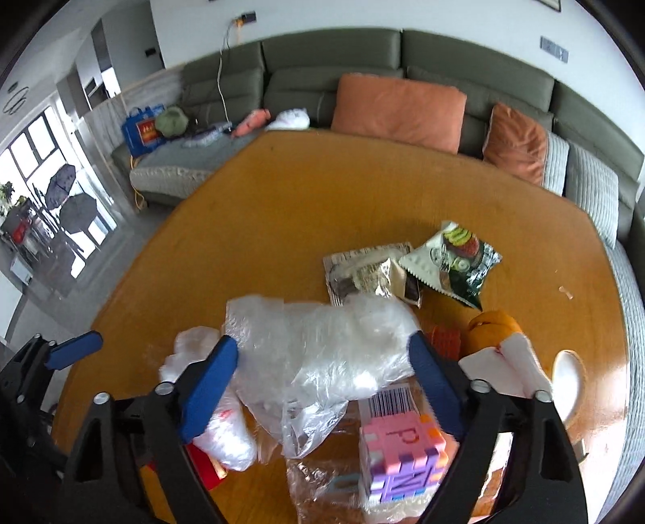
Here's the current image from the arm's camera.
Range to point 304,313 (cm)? about 12.4 centimetres
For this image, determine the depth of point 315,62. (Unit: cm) about 95.0 centimetres
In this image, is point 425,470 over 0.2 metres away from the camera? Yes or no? no
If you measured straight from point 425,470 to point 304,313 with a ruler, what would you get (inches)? about 4.1 inches
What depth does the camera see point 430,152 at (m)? about 0.382 metres
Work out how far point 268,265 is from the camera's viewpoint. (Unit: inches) about 10.2 inches
